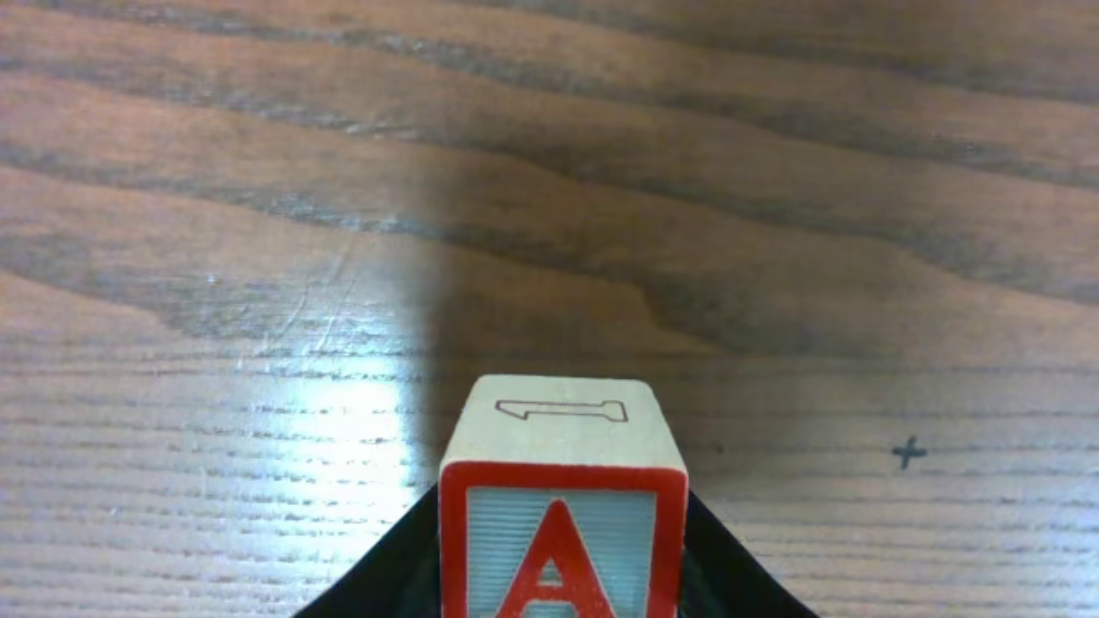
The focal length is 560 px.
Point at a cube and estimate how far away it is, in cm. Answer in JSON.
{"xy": [562, 474], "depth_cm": 6.6}
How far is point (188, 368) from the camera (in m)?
0.094
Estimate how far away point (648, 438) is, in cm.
7.3
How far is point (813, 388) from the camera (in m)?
0.096
